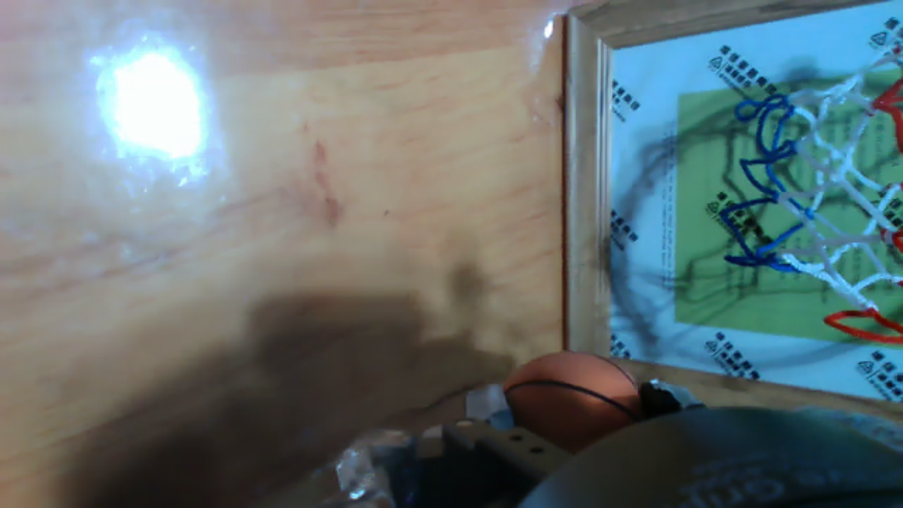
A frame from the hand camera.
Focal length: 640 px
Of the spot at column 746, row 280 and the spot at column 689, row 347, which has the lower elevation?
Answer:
the spot at column 689, row 347
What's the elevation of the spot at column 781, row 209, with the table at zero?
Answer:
about 12.4 cm
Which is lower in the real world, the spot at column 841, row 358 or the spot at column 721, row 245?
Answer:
the spot at column 721, row 245
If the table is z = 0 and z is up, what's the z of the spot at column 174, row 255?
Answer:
about 0.0 cm
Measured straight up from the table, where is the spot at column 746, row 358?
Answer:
about 10.5 cm
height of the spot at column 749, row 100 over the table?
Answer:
about 10.7 cm
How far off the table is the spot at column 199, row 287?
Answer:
about 0.0 cm
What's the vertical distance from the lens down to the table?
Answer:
about 38.8 cm
